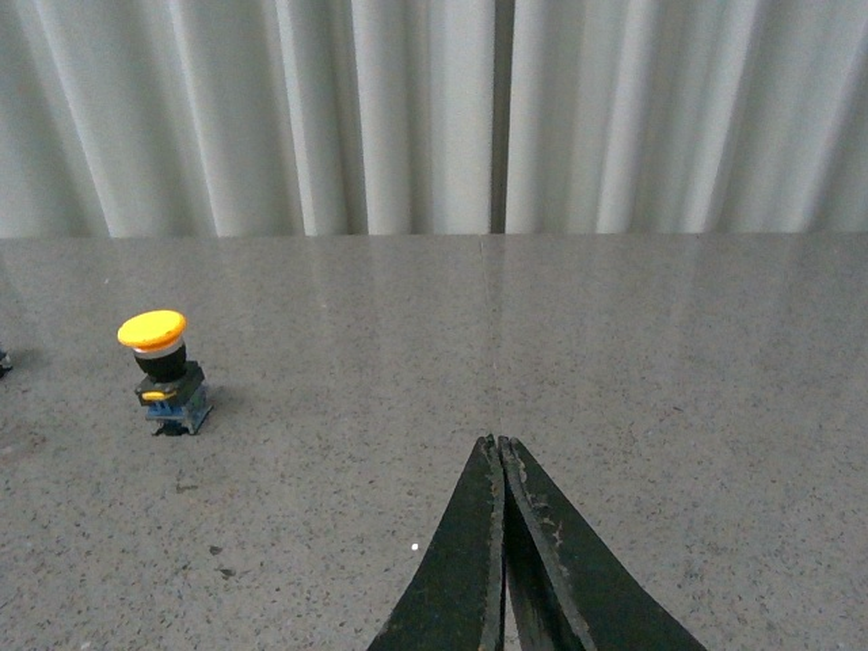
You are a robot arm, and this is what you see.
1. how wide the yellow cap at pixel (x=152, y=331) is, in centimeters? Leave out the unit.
3.7
